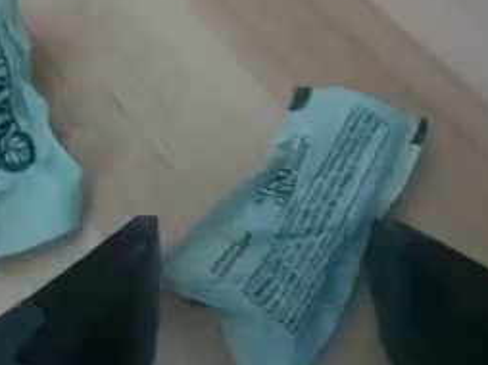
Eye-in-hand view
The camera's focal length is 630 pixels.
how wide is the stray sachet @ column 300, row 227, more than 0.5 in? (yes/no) yes
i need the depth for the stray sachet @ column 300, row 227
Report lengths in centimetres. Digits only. 10.8
